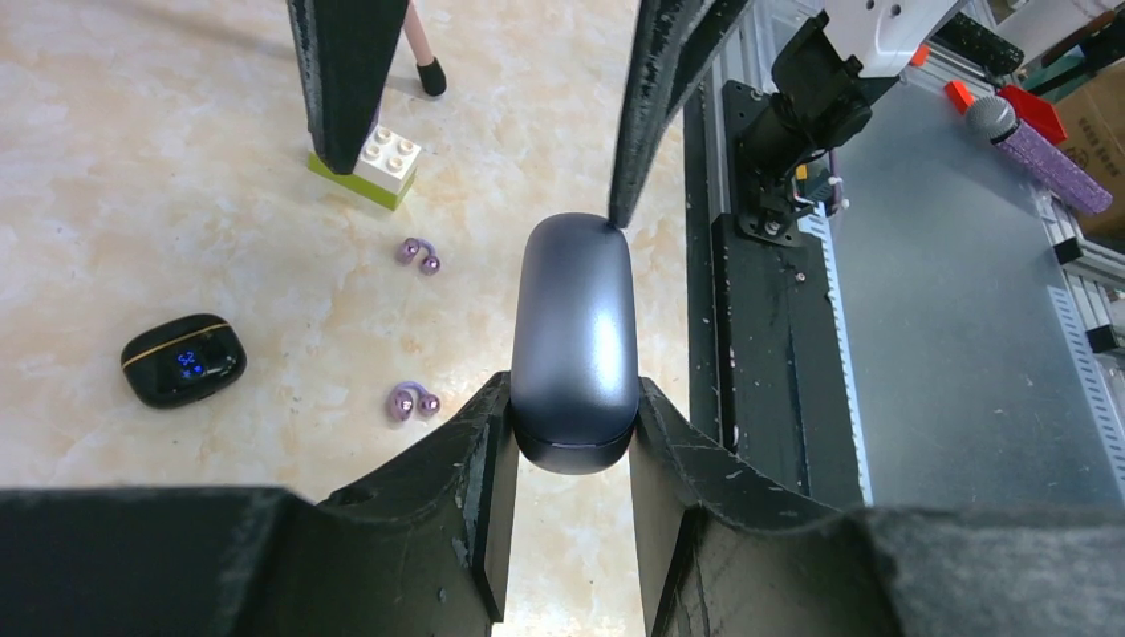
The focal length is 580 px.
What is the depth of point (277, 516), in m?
0.038
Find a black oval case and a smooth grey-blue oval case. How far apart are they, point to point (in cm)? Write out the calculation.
Black oval case: pixel (185, 358), depth ≈ 29.7 cm
Smooth grey-blue oval case: pixel (576, 378), depth ≈ 11.1 cm
Difference across the image ≈ 20.4 cm
Depth difference = 29.7 - 11.1 = 18.6 cm
Straight-line distance = √(difference across the image² + depth difference²) = √(20.4² + 18.6²) = 27.6 cm
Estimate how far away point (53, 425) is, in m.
0.283
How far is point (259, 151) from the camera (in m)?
0.384
